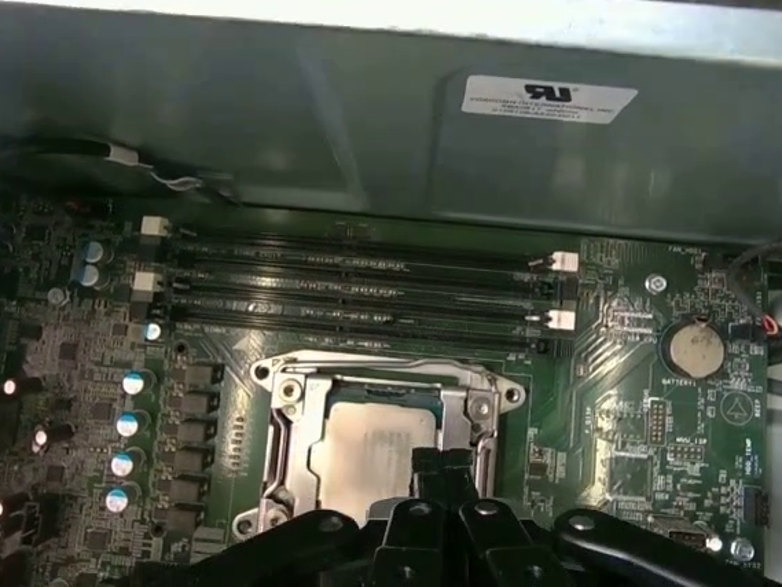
- How broad is the coin battery at (x=693, y=347) (inches)? Roughly is fine. Number only.
= 1
- the depth at the coin battery at (x=693, y=347) (inches)? Roughly is fine. Number only.
= 8
